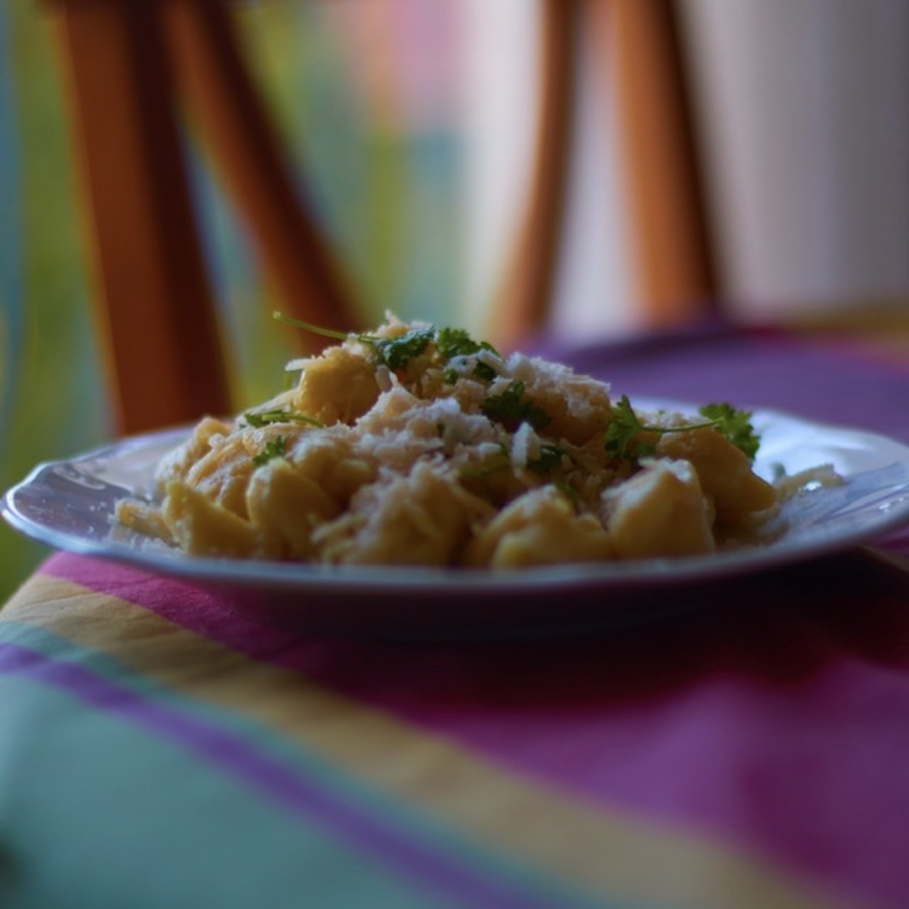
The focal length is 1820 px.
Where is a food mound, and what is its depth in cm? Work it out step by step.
Location: (453, 465)
Edges: (164, 465), (771, 487)
Apparent size = sqrt((771 - 164)**2 + (487 - 465)**2) = 607 px
Actual size ~ 16.5 cm
Depth = focal length * actual size / apparent size = 1820 * 16.5 / 607 = 49.5 cm
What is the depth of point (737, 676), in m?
0.437
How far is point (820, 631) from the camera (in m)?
0.466
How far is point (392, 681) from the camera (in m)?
0.441
